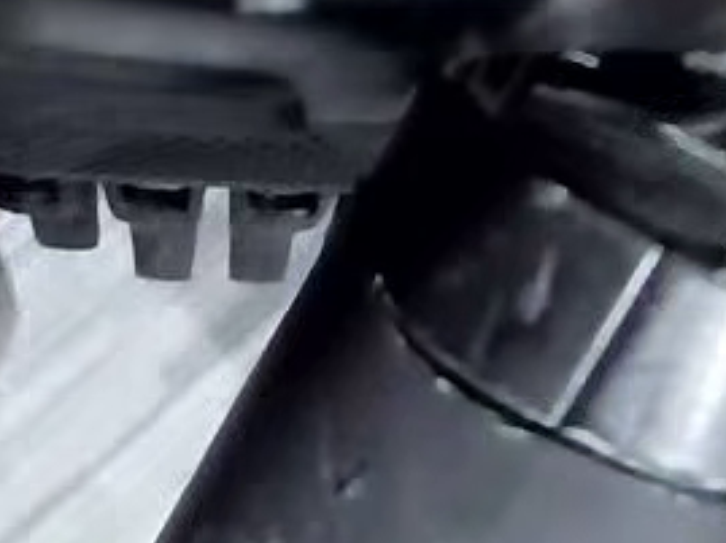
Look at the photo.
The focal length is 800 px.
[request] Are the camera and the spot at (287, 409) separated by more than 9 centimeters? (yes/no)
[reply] No.
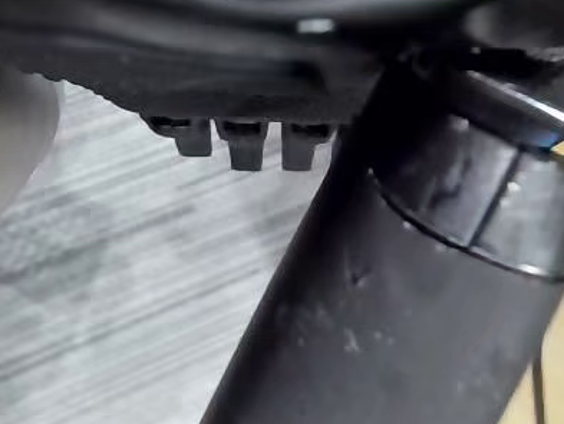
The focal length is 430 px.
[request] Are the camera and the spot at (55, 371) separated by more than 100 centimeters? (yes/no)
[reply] No.
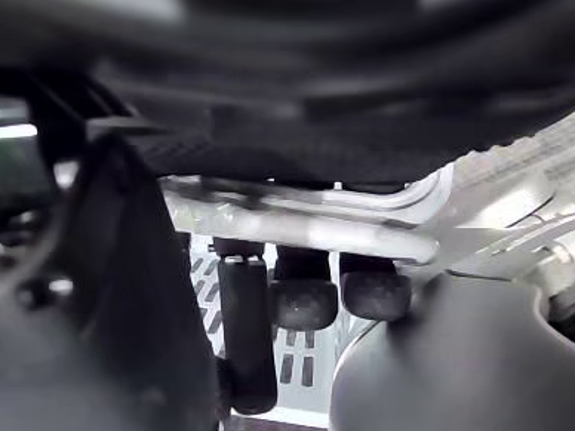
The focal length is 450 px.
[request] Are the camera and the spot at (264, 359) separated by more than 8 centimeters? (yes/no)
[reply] Yes.
